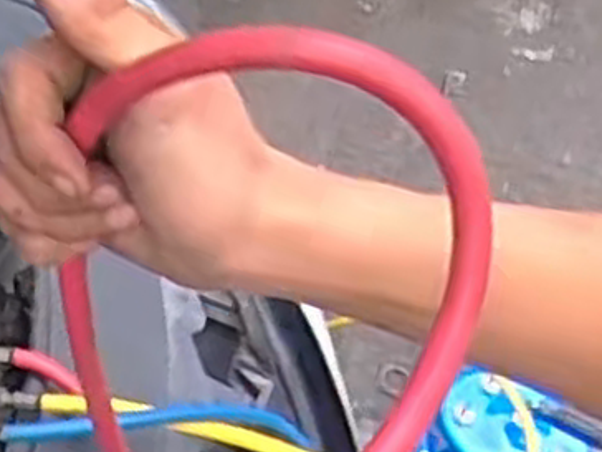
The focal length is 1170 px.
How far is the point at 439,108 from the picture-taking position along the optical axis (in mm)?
298

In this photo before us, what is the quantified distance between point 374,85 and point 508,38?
2.135 meters

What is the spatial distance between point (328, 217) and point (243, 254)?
2.9cm

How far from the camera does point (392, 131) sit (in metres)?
1.986

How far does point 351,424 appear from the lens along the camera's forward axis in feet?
3.027

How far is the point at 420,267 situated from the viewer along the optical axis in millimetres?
386

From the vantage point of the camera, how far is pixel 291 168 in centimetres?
37.0

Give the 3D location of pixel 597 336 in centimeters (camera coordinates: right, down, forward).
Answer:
(9.6, 3.6, 39.7)

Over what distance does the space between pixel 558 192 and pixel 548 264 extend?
6.020 ft

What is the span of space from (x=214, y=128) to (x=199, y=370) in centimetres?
49.2

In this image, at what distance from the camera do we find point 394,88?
0.299 metres

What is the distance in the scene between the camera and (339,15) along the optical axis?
2.591 m

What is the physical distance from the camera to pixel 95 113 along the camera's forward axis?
1.107 ft

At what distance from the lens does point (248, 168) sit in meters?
0.357

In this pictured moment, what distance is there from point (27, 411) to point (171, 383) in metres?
0.108

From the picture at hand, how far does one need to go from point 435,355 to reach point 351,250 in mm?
63

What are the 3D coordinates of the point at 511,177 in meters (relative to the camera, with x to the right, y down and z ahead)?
(0.369, -0.086, 2.116)

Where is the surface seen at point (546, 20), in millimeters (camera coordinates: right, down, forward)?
(486, -409, 2381)
